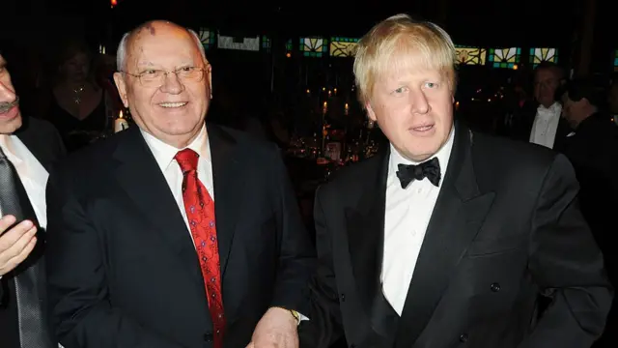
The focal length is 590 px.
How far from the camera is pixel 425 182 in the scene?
1.80 m

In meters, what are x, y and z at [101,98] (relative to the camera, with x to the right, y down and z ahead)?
(-1.58, -0.58, 4.53)

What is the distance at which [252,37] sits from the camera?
14.2 metres

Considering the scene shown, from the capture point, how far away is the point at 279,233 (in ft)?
6.68

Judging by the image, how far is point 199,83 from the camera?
191 cm

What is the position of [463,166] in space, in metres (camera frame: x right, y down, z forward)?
(0.45, -0.02, 1.71)

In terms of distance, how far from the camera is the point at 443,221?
1652mm

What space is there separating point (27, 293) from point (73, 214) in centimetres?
37

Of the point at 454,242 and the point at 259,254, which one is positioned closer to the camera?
the point at 454,242

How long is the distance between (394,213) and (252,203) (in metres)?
0.47

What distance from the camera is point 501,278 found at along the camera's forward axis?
5.22 ft

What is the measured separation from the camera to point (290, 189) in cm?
205

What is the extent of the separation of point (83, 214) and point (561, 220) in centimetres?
134

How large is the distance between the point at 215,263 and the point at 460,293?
746 mm

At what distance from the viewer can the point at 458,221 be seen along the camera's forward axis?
1.64 m

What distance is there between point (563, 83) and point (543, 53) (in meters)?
11.4

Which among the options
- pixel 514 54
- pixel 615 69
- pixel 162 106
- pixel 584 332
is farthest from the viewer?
pixel 514 54

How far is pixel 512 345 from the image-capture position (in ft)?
5.40

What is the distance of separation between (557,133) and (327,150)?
225 centimetres

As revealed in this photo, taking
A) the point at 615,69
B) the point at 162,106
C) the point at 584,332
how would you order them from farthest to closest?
the point at 615,69
the point at 162,106
the point at 584,332

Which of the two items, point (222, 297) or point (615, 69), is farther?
point (615, 69)

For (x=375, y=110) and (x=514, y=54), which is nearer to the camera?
(x=375, y=110)

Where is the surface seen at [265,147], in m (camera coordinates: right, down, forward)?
(-0.15, -0.09, 2.08)
